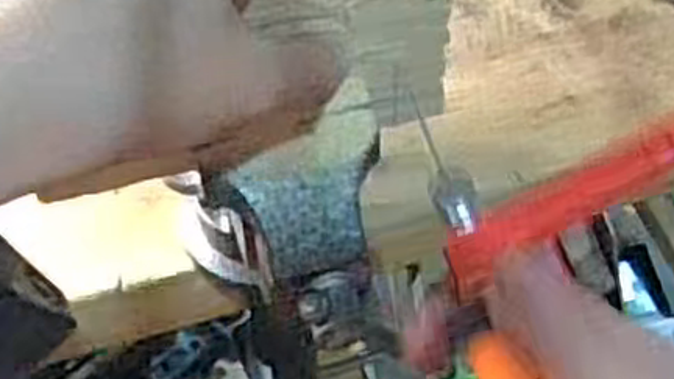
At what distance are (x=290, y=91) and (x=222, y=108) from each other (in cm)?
2.2

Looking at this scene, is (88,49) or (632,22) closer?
(88,49)

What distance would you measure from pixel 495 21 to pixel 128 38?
27.5 centimetres

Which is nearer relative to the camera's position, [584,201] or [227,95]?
[227,95]

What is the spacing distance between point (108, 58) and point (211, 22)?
0.076ft

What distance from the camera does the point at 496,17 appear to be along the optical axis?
459mm

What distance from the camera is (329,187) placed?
0.951ft

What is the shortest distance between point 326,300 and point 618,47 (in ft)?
0.725

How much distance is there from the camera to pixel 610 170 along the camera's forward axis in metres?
0.260

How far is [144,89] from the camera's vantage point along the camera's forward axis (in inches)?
8.45

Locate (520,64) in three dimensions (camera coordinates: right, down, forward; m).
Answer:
(0.078, -0.053, 0.442)

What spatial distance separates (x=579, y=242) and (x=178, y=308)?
621mm

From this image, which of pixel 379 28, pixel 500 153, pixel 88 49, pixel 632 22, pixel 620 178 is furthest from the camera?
pixel 632 22

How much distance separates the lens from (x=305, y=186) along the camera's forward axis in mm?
289

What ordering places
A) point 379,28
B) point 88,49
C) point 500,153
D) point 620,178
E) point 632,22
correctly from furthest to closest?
point 632,22
point 500,153
point 379,28
point 620,178
point 88,49

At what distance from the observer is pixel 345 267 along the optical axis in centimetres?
29.2

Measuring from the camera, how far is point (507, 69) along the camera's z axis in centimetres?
44.0

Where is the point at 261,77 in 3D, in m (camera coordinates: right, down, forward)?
(-0.016, -0.025, 0.233)

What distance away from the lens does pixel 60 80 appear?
207mm

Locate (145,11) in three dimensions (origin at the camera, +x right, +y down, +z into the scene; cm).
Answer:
(-3.7, -3.5, 21.2)

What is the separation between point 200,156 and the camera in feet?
0.953

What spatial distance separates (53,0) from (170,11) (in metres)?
0.022
